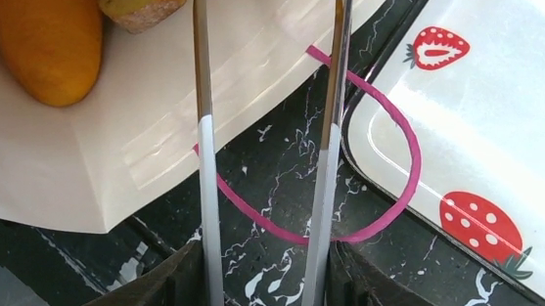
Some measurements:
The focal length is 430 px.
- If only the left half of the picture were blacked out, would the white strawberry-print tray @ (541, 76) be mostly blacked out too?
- no
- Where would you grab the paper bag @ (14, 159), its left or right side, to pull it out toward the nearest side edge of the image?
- left
